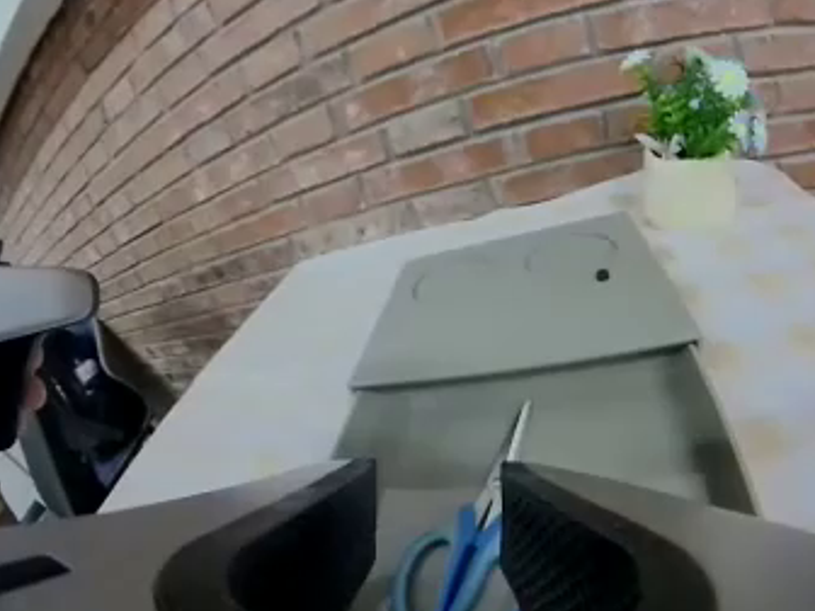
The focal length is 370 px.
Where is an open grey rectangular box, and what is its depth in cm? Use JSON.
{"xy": [648, 410], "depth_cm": 20.7}
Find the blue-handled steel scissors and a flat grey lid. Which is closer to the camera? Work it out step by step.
Blue-handled steel scissors: pixel (466, 563), depth ≈ 16.5 cm
Flat grey lid: pixel (529, 301), depth ≈ 27.0 cm
Depths: 16.5 < 27.0
Closer: blue-handled steel scissors
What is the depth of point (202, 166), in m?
0.58
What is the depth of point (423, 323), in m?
0.29
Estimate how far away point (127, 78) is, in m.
0.50
